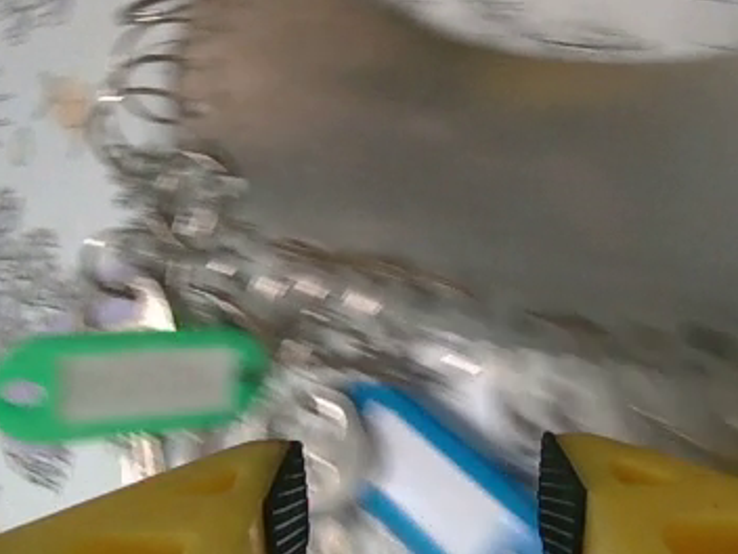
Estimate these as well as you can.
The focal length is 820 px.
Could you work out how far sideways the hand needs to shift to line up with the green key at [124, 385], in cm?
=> 5 left
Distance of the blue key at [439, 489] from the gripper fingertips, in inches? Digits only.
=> 2
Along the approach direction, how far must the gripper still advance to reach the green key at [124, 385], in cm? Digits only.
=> 4
